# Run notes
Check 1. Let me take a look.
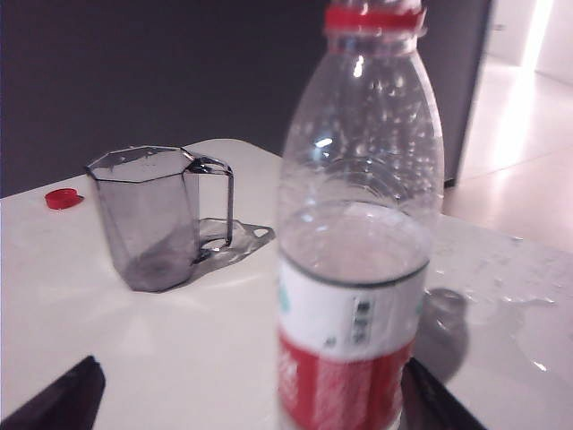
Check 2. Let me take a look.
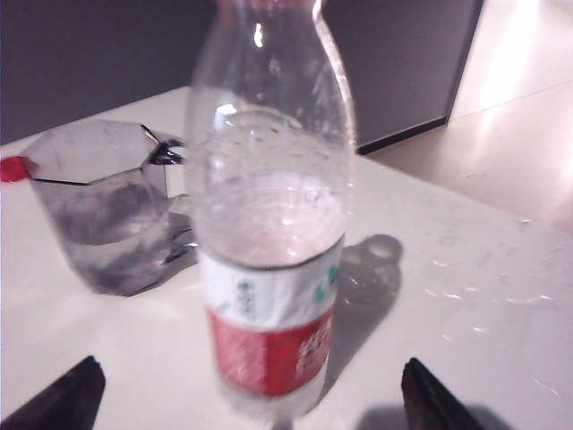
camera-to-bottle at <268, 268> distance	14.3 cm
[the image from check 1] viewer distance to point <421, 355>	28.6 cm
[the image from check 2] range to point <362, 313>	29.2 cm
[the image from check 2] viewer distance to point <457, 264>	33.6 cm
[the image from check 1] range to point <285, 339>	17.8 cm
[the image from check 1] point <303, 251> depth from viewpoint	15.2 cm
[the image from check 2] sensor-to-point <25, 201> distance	38.1 cm
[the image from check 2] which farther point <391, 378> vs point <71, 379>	Point <391, 378>
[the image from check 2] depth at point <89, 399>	9.3 cm
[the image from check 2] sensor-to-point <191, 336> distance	27.2 cm
